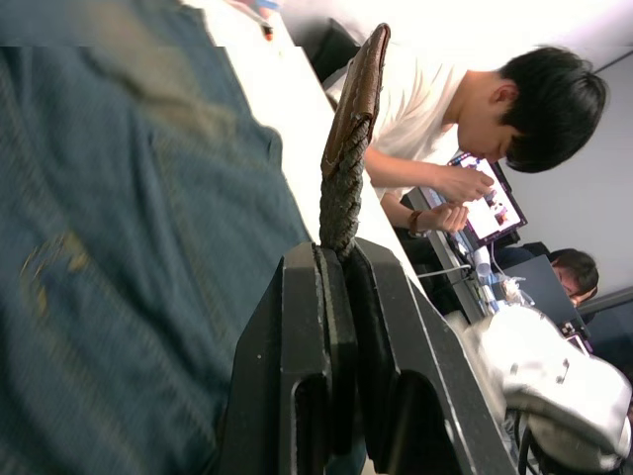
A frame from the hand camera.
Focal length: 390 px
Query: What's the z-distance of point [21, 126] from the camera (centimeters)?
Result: 19.4 cm.
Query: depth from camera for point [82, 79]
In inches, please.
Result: 9.3 in.
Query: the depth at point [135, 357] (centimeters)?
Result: 18.1 cm.
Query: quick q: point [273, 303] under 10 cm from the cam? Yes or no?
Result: Yes.
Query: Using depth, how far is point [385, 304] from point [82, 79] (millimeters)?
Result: 255 mm.
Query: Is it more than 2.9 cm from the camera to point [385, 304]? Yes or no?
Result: Yes.
